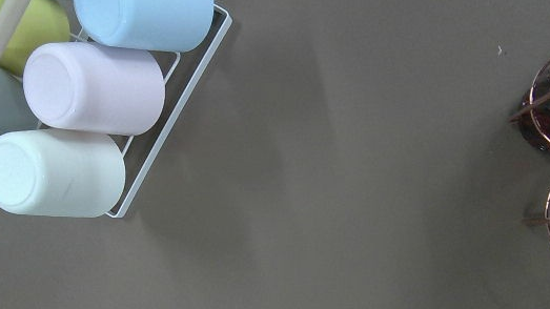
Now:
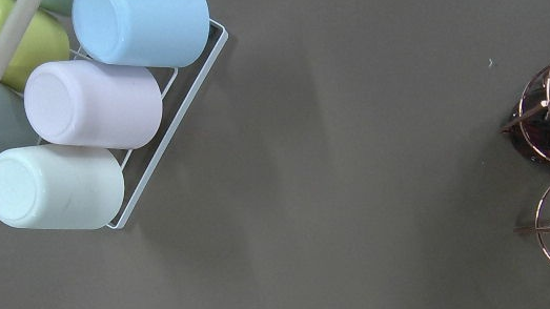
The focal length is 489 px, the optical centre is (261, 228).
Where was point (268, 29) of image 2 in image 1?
[273, 15]
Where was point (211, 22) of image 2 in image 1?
[215, 7]
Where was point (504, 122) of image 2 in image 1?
[513, 111]
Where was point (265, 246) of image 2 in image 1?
[268, 236]
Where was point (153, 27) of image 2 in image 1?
[156, 8]
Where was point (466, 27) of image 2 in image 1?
[475, 14]
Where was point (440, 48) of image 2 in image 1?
[448, 35]
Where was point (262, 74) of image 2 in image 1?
[266, 60]
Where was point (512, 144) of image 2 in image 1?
[521, 133]
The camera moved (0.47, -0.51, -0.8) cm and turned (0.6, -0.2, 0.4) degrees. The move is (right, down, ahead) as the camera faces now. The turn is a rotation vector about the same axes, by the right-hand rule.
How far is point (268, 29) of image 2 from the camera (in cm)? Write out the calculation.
Same point in image 1: (273, 15)
Lens distortion: small
Without the rotation = (273, 15) rotated by (-0.6, 0.2, -0.4) degrees = (273, 21)
Parallax in y = 21 - 29 = -8 px, too small to triangulate
Estimated depth ≈ 46.9 cm
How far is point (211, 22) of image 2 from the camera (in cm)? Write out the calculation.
Same point in image 1: (215, 7)
Lens distortion: small
Without the rotation = (215, 7) rotated by (-0.6, 0.2, -0.4) degrees = (215, 14)
Parallax in y = 14 - 22 = -8 px, too small to triangulate
Estimated depth ≈ 46.6 cm
